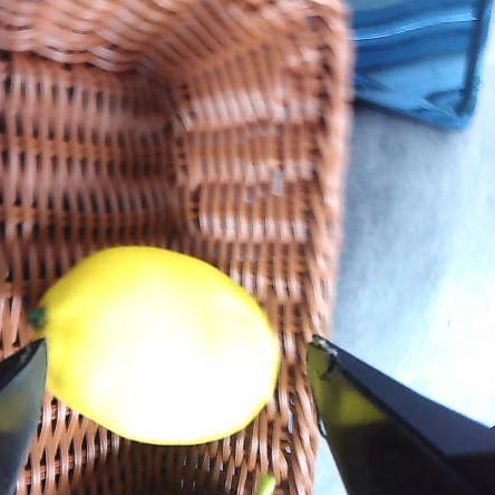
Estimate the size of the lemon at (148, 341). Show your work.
True span ≈ 7.3 cm
Edges: (51, 285), (263, 407)
Span in pixels = √((263 − 51)² + (407 − 285)²) = 245 px
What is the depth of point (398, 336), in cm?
35.4
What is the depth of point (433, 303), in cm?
37.9
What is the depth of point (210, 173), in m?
0.199
